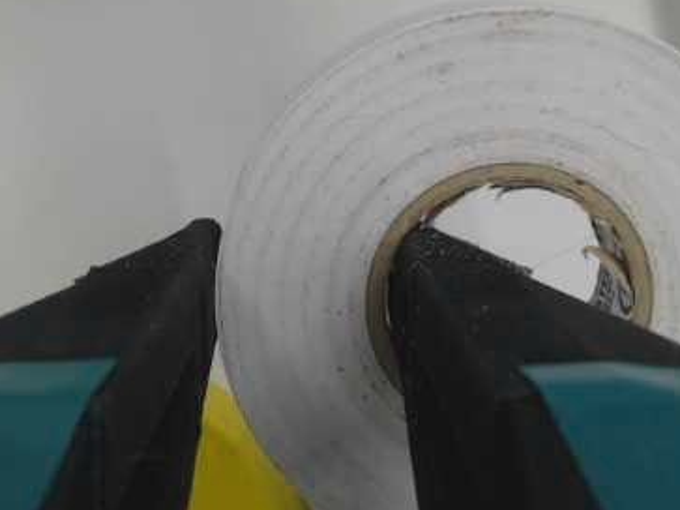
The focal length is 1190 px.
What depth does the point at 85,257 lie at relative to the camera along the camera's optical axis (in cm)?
25.2

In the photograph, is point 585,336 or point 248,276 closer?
point 585,336

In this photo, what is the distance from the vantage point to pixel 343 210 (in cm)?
14.1

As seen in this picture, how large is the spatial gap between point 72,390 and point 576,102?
0.071 meters

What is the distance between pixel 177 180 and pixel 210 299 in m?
0.101

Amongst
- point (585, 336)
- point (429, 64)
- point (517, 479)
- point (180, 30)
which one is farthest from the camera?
point (180, 30)

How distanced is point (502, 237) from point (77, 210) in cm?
13.5

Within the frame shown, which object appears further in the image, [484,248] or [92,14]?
[92,14]

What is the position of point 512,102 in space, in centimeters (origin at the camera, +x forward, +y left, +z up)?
(13.8, -2.0, 1.8)

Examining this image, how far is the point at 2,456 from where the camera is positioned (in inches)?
3.18

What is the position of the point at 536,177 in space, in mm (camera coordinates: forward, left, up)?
(139, -23, 9)

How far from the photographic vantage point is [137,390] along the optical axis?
0.360 feet

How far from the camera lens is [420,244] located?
0.134 m

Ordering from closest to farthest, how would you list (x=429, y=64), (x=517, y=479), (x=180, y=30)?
(x=517, y=479) → (x=429, y=64) → (x=180, y=30)

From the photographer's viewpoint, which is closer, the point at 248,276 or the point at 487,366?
the point at 487,366

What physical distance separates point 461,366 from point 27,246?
0.171 metres

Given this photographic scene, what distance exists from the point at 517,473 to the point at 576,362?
0.019 m

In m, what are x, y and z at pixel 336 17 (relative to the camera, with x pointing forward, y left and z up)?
(0.239, 0.001, 0.048)

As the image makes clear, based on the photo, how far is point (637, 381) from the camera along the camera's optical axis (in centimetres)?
8.9

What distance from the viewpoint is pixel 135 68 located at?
24.8 centimetres

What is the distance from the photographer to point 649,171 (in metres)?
0.139

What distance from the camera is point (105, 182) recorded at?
0.250 meters

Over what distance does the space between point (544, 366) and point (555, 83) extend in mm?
54
